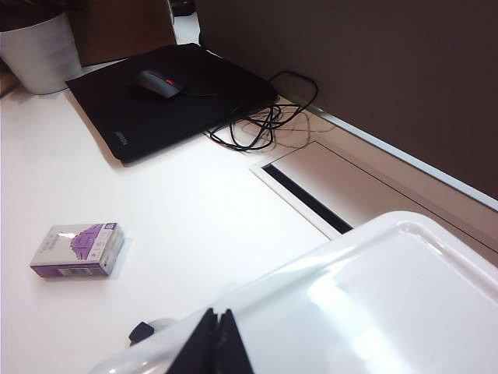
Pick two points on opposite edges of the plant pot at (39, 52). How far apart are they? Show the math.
True span ≈ 13.3 cm
Edges: (30, 26), (50, 92)
Span in the image = √((50 - 30)² + (92 - 26)²) = 69 px
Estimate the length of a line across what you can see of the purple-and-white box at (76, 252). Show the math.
True span ≈ 5.5 cm
Edges: (76, 224), (77, 275)
Span in the image = √((77 - 76)² + (275 - 224)²) = 51 px
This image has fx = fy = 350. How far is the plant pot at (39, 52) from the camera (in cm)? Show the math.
Distance = focal length × true span / span in the image = 350 × 13.3 / 69 = 67.5 cm
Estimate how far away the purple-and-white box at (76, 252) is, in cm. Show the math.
Distance = focal length × true span / span in the image = 350 × 5.5 / 51 = 37.7 cm
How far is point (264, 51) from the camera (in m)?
0.59
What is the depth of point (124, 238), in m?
0.40
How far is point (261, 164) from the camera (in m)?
0.48
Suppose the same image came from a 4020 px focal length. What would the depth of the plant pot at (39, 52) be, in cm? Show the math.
Distance = focal length × true span / span in the image = 4020 × 13.3 / 69 = 774.9 cm
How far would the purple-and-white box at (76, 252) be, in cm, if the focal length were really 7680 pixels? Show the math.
Distance = focal length × true span / span in the image = 7680 × 5.5 / 51 = 828.2 cm
